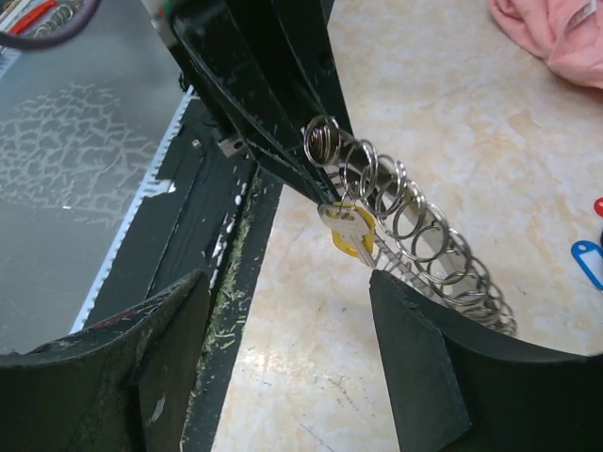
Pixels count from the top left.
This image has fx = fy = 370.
**What about the yellow tag, within 20 mm of the jaw tips? (Y/N)**
N.

**What is the depth gap between the gripper fingertips and the yellow-tagged key, along the approach direction only?**
31 mm.

**So if I just push forward from here, do I pass within 10 mm of the yellow-tagged key? (Y/N)**
N.

